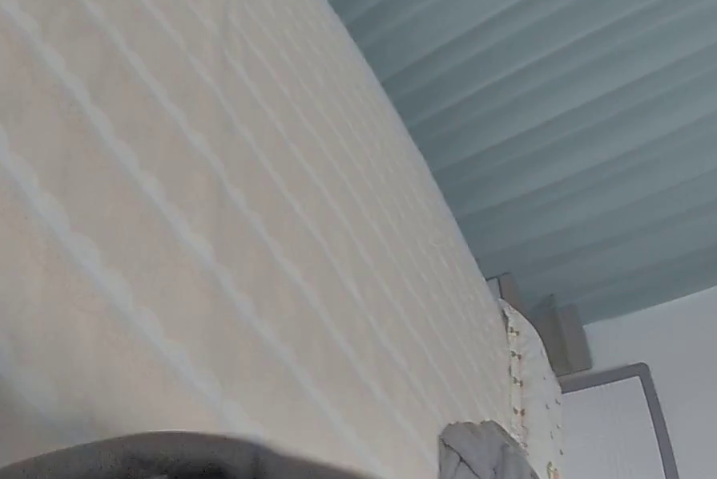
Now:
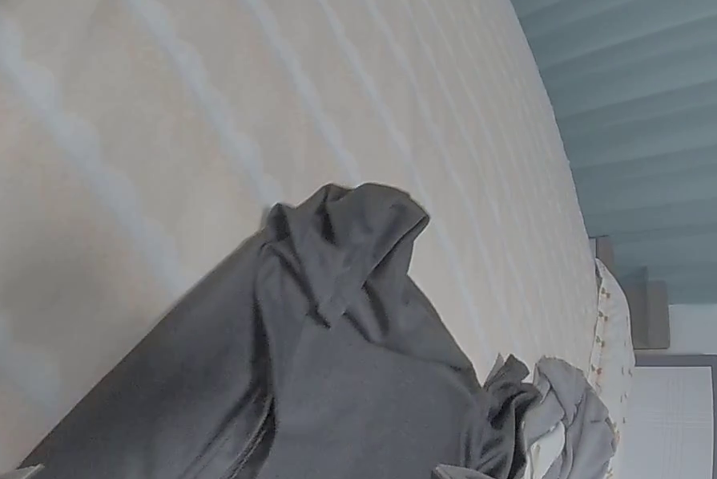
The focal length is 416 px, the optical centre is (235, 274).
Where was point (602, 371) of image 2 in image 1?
[526, 411]
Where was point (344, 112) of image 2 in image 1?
[107, 225]
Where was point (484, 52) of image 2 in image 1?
[330, 122]
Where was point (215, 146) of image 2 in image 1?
out of view
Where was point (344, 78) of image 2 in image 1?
[109, 184]
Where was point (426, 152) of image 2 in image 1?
[241, 247]
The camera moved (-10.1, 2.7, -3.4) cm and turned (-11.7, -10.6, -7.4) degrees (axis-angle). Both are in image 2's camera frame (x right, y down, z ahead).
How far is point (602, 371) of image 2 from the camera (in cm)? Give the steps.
In image 1: (526, 411)
Lens distortion: too large to triangulate
Estimated depth: about 87.5 cm
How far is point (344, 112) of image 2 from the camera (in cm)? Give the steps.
In image 1: (107, 225)
Lens distortion: too large to triangulate
Estimated depth: about 27.4 cm
